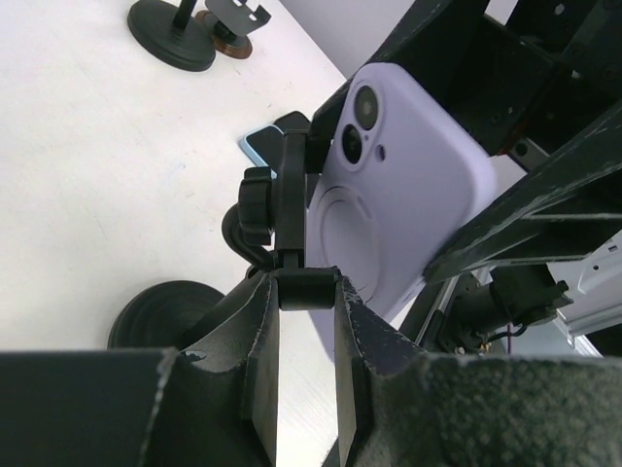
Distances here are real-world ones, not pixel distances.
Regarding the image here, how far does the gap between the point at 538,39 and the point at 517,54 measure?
16 millimetres

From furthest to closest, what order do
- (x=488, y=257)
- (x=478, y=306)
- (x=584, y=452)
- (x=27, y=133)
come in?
(x=478, y=306)
(x=27, y=133)
(x=488, y=257)
(x=584, y=452)

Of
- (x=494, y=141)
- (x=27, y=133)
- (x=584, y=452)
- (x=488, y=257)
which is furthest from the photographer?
(x=27, y=133)

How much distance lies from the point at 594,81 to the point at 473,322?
1.451 ft

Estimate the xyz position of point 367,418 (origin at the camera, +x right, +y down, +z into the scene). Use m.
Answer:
(0.009, 0.029, 0.061)

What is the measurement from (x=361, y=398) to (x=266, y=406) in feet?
0.121

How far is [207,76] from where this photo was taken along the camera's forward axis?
0.500 metres

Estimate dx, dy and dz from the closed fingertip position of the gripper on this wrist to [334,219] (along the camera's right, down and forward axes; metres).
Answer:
(0.011, -0.026, 0.023)

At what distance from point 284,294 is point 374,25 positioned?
0.772 metres

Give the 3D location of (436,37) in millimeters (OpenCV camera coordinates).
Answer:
(50, -82, 153)

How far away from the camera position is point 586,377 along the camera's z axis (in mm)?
33

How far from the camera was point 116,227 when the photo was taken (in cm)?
31.8

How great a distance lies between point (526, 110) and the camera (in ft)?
0.535

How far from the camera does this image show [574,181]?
0.111 m

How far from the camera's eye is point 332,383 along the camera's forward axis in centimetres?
36.9

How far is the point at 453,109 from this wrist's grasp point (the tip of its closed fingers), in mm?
117

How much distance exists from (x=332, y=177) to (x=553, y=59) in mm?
99

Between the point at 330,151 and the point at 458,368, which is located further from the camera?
the point at 330,151

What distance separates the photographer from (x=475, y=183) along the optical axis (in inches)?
4.34

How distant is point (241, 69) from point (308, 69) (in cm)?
17.1

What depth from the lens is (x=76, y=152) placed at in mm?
331

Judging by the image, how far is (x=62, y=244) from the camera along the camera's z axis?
11.25 inches

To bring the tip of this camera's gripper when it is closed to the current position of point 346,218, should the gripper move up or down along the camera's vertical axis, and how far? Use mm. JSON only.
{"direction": "up", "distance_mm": 26}

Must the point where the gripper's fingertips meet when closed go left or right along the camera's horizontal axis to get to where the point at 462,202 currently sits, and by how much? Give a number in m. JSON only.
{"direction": "right", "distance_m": 0.047}

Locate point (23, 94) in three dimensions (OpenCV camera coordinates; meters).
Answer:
(-0.252, -0.126, 0.328)

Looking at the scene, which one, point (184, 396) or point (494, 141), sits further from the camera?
point (494, 141)

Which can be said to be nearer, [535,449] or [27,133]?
[535,449]
